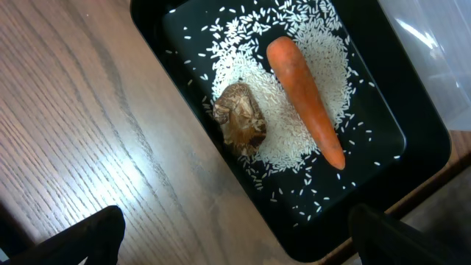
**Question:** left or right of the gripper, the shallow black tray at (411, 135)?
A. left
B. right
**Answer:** B

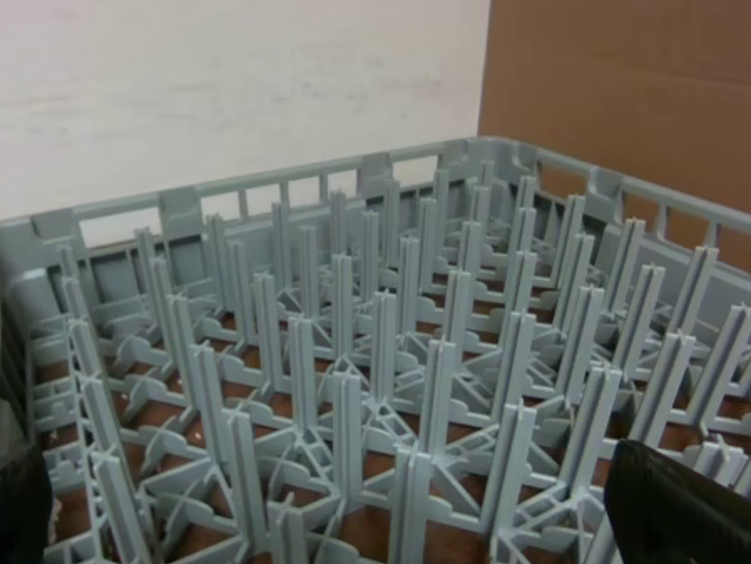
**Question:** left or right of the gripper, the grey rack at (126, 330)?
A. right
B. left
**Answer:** B

